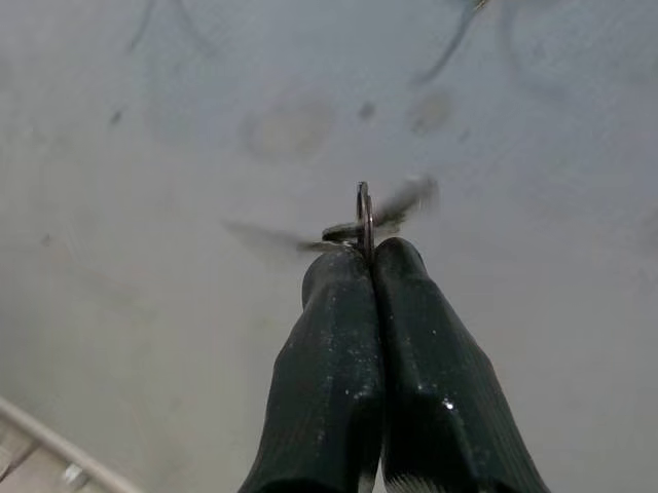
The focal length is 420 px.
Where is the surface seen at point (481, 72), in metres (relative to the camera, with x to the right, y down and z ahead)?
(0.082, -0.086, 0.217)

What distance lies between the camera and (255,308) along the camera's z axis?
0.376 metres

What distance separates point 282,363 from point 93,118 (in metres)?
0.395

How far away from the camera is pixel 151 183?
377 millimetres

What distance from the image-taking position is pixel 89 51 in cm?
34.2

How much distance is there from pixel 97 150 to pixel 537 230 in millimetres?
381

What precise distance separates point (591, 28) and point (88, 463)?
3.519ft

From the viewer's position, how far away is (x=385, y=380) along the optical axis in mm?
61

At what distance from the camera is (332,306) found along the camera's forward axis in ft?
0.226

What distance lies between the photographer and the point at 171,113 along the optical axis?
328mm

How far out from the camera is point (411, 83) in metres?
0.236

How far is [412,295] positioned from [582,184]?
190mm

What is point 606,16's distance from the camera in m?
0.184

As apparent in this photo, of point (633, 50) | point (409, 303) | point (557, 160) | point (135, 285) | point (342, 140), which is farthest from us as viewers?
point (135, 285)

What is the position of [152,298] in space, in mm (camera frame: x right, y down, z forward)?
(-190, 68, 458)

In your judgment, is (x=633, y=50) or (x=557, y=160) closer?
(x=633, y=50)

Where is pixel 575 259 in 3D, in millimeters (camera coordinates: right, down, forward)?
(141, 13, 233)

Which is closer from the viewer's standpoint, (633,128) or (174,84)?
(633,128)

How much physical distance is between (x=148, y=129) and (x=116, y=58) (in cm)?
5.8

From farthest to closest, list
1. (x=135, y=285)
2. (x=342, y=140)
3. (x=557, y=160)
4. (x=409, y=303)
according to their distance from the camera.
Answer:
(x=135, y=285) → (x=342, y=140) → (x=557, y=160) → (x=409, y=303)

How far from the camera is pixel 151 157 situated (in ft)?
1.187

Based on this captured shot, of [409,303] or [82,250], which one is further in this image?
[82,250]

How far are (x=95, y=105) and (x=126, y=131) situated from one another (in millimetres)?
40
